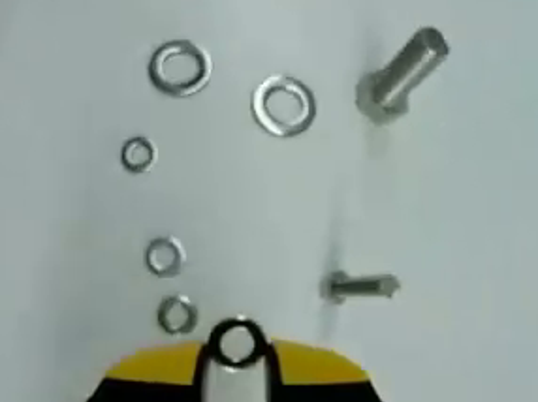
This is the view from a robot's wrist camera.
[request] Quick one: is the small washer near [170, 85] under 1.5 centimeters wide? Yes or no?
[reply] no
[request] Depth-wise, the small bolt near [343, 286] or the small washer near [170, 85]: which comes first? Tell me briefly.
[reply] Closer: the small bolt
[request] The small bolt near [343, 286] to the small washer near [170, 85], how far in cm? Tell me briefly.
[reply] That's roughly 13.8 centimeters.
